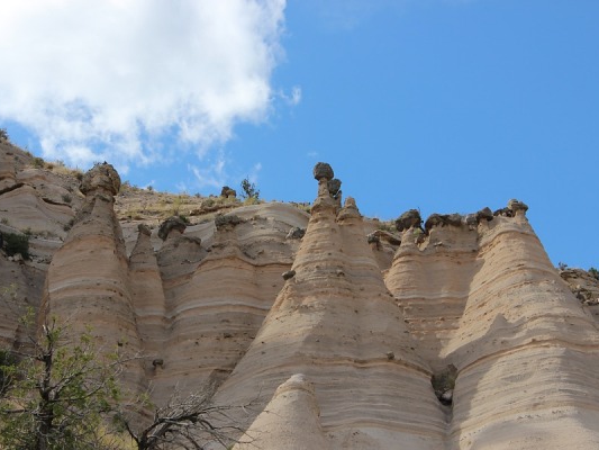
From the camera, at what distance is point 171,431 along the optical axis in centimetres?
1693

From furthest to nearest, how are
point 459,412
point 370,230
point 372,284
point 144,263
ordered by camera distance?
point 370,230 → point 144,263 → point 372,284 → point 459,412

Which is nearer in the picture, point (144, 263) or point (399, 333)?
point (399, 333)

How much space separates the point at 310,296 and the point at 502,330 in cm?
480

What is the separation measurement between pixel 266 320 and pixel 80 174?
3439cm

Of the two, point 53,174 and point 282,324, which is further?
point 53,174

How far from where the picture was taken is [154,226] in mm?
40325

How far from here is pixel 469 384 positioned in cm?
2233

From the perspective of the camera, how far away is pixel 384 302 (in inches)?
980

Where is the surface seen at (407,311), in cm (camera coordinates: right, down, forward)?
(310, 247, 2807)

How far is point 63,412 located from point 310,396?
5.64 metres

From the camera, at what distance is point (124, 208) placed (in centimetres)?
4914

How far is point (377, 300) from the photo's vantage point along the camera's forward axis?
81.4 ft

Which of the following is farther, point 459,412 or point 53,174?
point 53,174

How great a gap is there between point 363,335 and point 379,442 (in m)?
3.98

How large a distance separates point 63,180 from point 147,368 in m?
28.9

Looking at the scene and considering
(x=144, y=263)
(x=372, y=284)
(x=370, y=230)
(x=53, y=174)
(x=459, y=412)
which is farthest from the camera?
(x=53, y=174)

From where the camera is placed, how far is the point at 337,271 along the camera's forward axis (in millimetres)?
25380

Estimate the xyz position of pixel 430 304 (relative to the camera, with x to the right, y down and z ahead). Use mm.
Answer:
(3787, 2282, 28113)

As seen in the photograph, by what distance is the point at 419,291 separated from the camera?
28678 mm

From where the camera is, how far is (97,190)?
31.3 meters

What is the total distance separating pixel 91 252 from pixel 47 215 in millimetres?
13843

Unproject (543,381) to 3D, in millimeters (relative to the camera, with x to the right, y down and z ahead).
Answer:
(5191, 3337, 20751)
